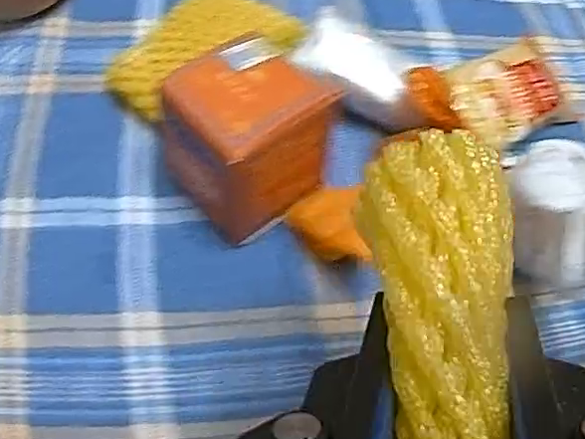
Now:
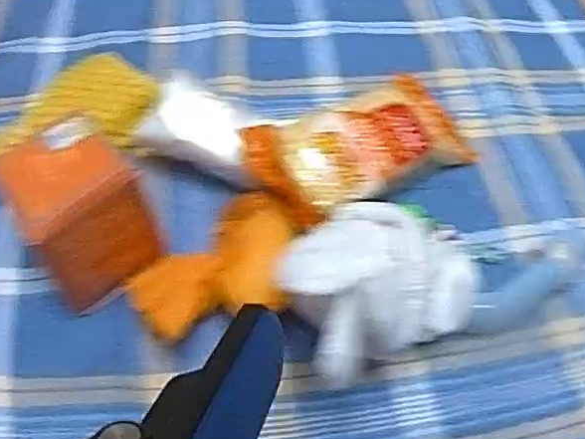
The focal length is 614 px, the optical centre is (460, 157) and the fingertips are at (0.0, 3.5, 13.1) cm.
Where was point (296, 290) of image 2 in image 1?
[547, 207]
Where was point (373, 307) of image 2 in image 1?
out of view
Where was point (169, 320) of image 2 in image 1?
[359, 246]
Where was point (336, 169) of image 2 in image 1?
[497, 114]
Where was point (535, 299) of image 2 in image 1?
out of view
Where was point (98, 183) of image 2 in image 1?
[303, 105]
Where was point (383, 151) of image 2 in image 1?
[528, 101]
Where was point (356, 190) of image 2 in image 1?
[511, 134]
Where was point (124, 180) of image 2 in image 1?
[330, 106]
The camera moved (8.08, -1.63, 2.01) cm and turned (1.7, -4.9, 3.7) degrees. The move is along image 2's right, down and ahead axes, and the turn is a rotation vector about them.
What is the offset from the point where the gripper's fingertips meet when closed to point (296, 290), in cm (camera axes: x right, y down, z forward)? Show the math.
Same point in image 1: (547, 207)
Lens distortion: small
Corrected for the turn = (547, 207) rotated by (-1.7, 4.9, -3.7) degrees = (605, 219)
Parallax in x = 605 - 296 = 309 px
Pixels from centre = 605 - 460 = 145 px
Depth = (focal length * move right - pixels from centre * move ahead) / parallax = (614 * 8.08 - 145 * 2.01) / 309 = (4961.12 - 291.45) / 309 = 4669.67 / 309 = 15.1 cm
Right of the camera ≈ -4.2 cm
Down from the camera ≈ 3.4 cm
Offset = (right, down, depth) - fingertips = (-4.2, 3.4, 15.1) - (0.0, 3.5, 13.1) = (-4.2, -0.1, 2.0) cm
Between the fingers? no
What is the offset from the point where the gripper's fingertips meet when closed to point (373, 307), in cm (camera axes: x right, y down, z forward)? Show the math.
Same point in image 1: out of view, so can't triangulate
Depth ≈ 16.2 cm
Right of the camera ≈ -2.4 cm
Down from the camera ≈ 4.1 cm
Offset = (right, down, depth) - fingertips = (-2.4, 4.1, 16.2) - (0.0, 3.5, 13.1) = (-2.4, 0.6, 3.1) cm
Between the fingers? no
